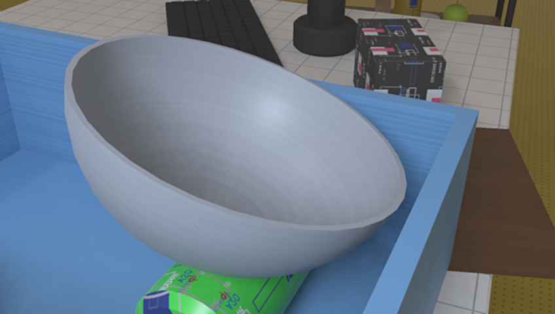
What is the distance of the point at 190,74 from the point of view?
377 millimetres

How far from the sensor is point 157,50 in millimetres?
359

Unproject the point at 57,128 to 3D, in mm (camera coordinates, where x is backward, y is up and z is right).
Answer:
(-530, 25, -190)

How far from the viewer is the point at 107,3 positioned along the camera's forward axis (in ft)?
3.20

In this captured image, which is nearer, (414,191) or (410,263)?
(410,263)

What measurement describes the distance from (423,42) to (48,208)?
379 millimetres

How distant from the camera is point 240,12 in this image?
88.6 centimetres

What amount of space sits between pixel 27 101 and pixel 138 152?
22.9 cm

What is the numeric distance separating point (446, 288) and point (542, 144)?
2.20 meters

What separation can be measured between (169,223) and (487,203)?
335mm

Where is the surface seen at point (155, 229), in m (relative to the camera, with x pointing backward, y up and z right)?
(-0.251, -0.030, -0.050)

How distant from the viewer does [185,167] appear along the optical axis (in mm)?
368

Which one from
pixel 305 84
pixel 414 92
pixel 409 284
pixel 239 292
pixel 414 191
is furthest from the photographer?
pixel 414 92

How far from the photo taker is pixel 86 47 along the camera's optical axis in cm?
31.0

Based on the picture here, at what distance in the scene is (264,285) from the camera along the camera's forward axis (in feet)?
1.09

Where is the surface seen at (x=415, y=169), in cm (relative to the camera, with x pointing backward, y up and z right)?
(-40.0, -0.8, 9.0)

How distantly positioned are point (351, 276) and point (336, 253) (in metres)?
0.15

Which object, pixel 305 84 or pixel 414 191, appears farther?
pixel 414 191

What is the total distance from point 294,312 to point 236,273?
13.3cm

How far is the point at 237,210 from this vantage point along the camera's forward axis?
1.157ft

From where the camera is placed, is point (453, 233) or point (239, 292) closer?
point (239, 292)

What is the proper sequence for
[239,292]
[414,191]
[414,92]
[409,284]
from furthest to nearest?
[414,92] → [414,191] → [239,292] → [409,284]

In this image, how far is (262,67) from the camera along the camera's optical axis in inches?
15.21
